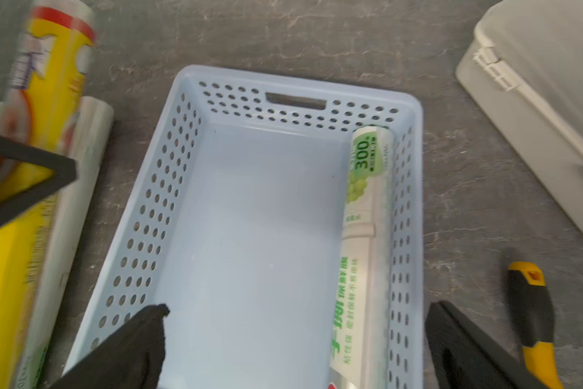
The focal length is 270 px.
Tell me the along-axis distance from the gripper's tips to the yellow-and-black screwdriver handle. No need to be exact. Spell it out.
Eleven centimetres.
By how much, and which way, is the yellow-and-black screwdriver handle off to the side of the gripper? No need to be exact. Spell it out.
Twenty-two centimetres right.
